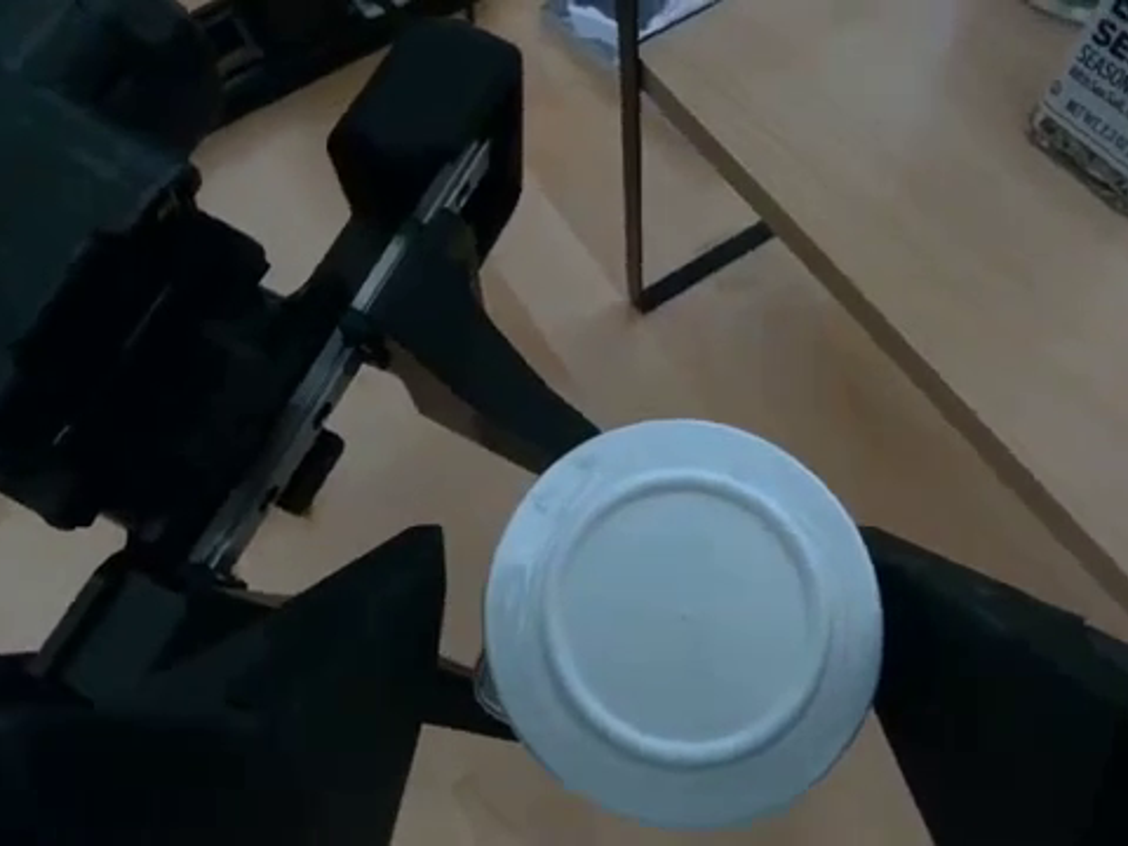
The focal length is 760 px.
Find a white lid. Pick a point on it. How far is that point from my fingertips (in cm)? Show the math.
Where the fingertips would meet: pixel (644, 555), depth: about 10.9 cm
White lid: pixel (687, 612), depth: about 8.2 cm
Ahead = object depth - fingertip depth = 8.2 - 10.9 = -2.7 cm
Right of the fingertips: about 0.2 cm
Down from the fingertips: about 0.2 cm
Total distance = sqrt(ahead^2 + right^2 + down^2) = sqrt((-2.7)^2 + 0.2^2 + 0.2^2) = 2.7 cm
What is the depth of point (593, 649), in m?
0.081
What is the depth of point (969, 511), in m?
0.319
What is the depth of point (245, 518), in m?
0.151
